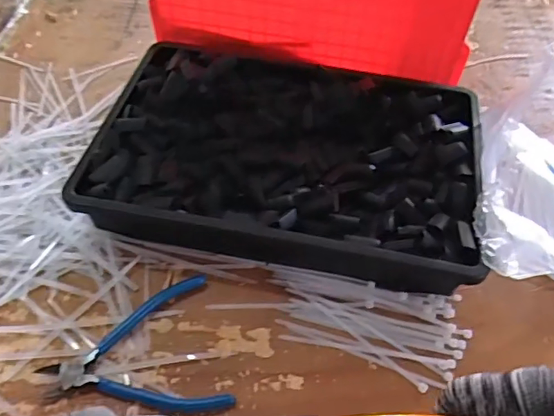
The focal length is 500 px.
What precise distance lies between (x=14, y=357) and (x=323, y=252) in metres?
0.27

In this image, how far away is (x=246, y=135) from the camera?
0.52 meters

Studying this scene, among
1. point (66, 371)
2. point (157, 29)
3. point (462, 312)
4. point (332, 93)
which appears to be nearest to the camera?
point (66, 371)

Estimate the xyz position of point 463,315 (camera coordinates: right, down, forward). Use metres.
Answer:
(0.167, 0.096, 0.442)

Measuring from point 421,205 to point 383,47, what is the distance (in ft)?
0.76

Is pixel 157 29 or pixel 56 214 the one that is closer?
pixel 56 214

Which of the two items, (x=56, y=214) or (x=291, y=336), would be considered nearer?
(x=291, y=336)

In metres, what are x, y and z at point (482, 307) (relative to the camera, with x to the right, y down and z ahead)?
(0.185, 0.090, 0.447)

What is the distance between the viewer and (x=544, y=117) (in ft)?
2.06

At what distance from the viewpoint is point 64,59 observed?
25.68 inches

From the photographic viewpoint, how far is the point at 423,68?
0.60m

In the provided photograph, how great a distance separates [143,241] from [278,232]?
0.446 feet

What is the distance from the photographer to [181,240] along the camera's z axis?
48.2 centimetres

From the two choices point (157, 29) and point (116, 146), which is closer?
point (116, 146)

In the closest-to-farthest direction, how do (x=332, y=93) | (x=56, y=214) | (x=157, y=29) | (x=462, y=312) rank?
(x=462, y=312) < (x=56, y=214) < (x=332, y=93) < (x=157, y=29)

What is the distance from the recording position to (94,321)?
0.44 meters

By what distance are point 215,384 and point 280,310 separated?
0.275ft

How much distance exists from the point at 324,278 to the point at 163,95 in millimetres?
241

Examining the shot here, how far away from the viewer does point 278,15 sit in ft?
1.93

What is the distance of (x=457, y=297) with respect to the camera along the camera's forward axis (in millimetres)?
452

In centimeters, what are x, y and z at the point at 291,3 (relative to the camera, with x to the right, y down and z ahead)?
(1.6, -23.1, 56.9)

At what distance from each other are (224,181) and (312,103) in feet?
0.46

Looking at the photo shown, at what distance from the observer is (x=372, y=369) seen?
416 millimetres
